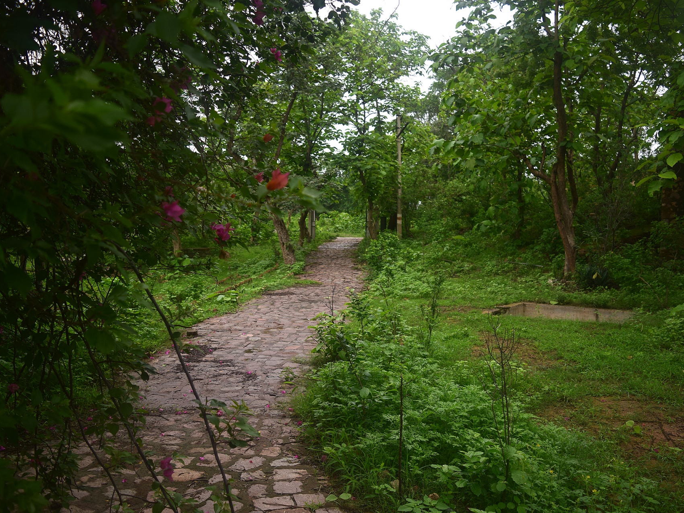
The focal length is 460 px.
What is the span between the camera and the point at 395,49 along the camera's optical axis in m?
17.6

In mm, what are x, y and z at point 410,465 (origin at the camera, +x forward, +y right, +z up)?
(2832, 423, -1285)

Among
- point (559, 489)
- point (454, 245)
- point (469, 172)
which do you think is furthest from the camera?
point (454, 245)

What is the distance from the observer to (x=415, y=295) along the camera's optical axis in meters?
9.07

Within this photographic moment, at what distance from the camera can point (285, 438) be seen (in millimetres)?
3528

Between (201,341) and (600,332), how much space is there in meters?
5.41

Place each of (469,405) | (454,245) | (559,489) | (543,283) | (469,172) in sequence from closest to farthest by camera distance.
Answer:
(559,489), (469,405), (469,172), (543,283), (454,245)

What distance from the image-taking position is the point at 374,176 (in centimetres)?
1668

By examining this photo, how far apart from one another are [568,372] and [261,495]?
3502 millimetres

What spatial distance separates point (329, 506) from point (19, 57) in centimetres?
261

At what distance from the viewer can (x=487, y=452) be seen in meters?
2.79

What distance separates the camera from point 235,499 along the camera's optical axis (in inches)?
64.0

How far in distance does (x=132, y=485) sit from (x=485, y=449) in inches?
85.2

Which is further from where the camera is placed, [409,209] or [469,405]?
[409,209]

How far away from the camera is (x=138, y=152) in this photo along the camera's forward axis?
5.55 feet

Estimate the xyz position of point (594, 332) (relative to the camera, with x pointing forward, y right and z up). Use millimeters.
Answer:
(6268, 3427, -1036)

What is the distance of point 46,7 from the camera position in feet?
5.00

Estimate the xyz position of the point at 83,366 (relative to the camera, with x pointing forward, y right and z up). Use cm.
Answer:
(223, -125, -53)

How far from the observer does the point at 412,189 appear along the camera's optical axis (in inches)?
728

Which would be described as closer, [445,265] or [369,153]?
[445,265]

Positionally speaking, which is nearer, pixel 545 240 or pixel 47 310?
pixel 47 310

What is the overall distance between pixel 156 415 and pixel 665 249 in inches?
389

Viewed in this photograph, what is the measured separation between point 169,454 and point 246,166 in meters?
2.20
